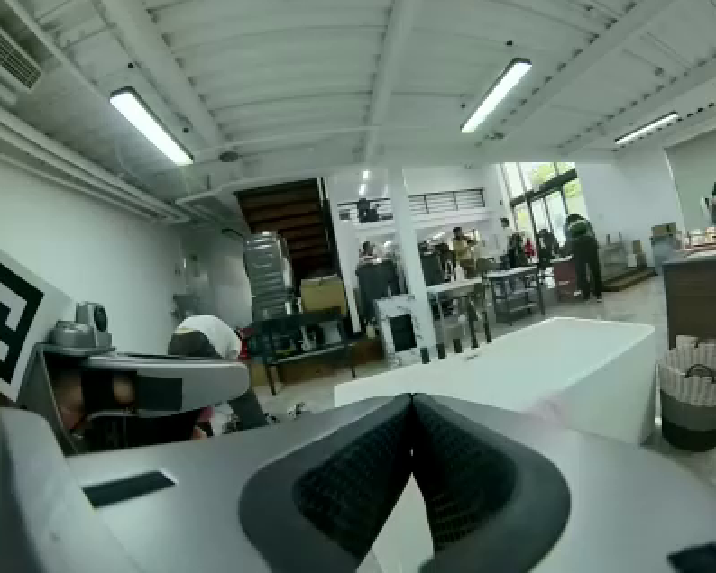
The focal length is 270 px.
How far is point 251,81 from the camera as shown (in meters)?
2.00

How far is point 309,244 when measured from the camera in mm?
4743

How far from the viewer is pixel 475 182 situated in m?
4.96

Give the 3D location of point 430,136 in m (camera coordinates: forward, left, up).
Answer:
(3.369, -0.939, 2.106)

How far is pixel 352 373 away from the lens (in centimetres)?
312.9

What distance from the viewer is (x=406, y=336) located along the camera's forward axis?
3.24 m

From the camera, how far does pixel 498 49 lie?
5.577 feet

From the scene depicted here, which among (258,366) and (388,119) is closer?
(388,119)

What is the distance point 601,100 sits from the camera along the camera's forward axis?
88.04 inches

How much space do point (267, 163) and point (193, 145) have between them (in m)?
0.97

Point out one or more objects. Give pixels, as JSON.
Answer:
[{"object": "tub", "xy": [534, 359]}]

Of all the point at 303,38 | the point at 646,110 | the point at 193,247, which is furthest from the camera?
the point at 193,247

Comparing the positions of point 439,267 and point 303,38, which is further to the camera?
point 439,267

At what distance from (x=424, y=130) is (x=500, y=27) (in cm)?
178.2

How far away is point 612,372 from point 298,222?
454.1cm

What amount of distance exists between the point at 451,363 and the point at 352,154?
125.27 inches

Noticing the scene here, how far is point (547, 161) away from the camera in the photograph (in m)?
3.86

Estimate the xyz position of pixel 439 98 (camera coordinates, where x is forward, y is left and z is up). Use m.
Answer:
(2.494, -0.810, 2.073)
